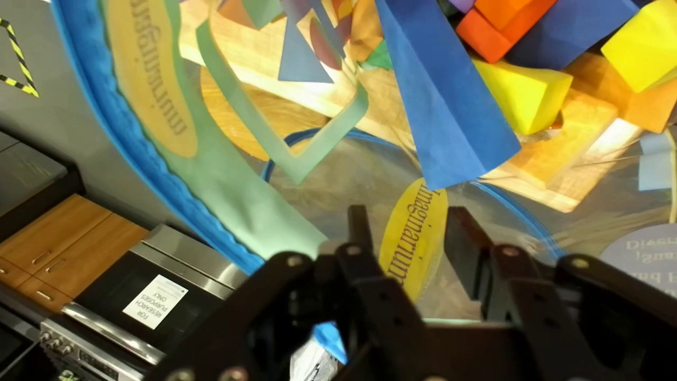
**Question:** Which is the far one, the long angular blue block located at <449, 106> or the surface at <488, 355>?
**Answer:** the long angular blue block located at <449, 106>

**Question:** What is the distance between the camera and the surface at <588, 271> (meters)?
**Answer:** around 0.114m

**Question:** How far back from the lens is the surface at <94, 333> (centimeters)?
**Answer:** around 178.3cm

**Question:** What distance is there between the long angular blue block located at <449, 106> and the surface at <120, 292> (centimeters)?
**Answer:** around 212.6cm

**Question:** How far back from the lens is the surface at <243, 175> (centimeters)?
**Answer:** around 20.2cm

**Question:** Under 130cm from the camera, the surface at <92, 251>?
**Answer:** no

